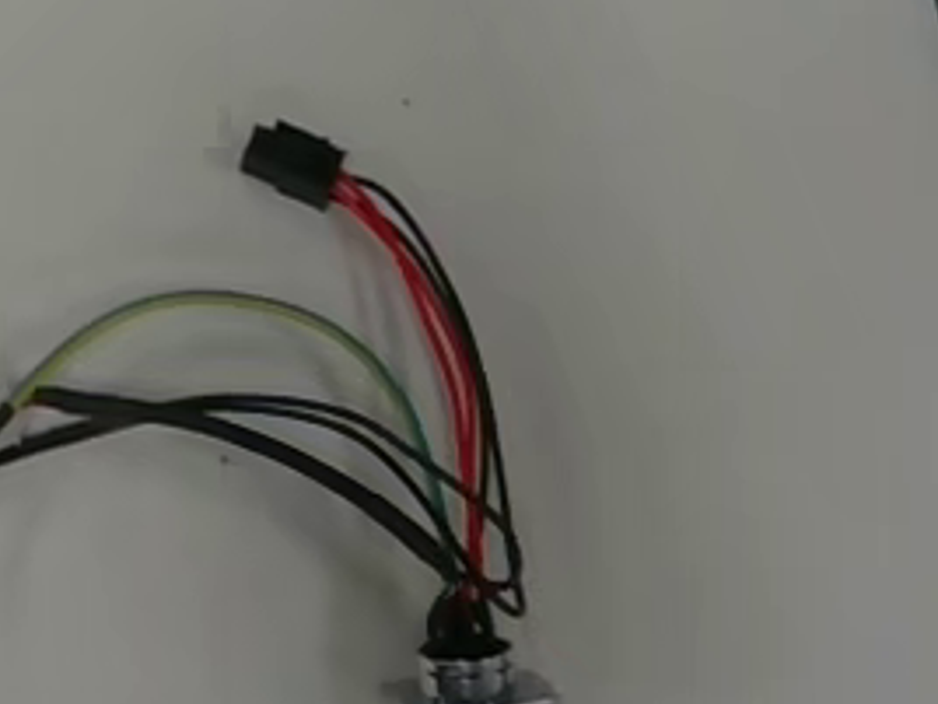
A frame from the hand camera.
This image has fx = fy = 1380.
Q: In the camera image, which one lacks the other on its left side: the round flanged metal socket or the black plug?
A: the black plug
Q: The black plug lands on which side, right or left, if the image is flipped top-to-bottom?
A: left
